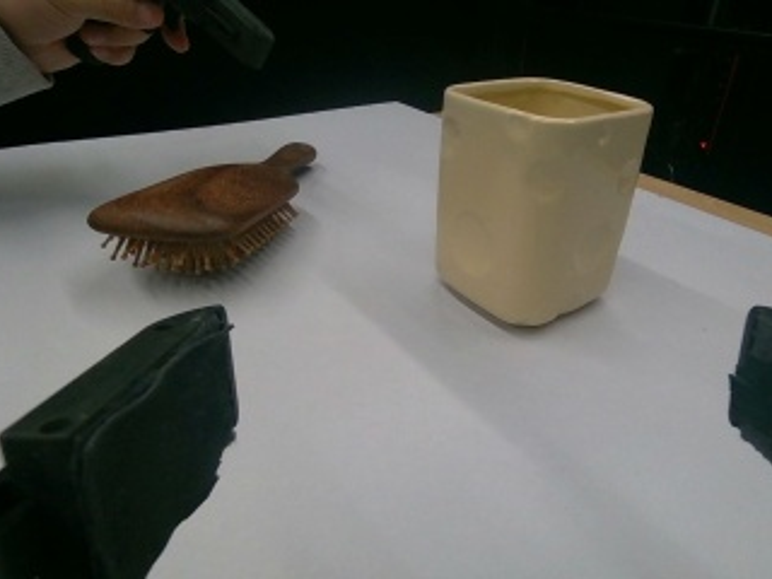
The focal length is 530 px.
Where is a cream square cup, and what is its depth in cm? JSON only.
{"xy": [544, 136], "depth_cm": 21.6}
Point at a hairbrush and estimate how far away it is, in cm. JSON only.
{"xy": [191, 223], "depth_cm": 26.7}
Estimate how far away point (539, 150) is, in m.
0.22
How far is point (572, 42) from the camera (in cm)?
145.9
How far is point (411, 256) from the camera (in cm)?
33.9
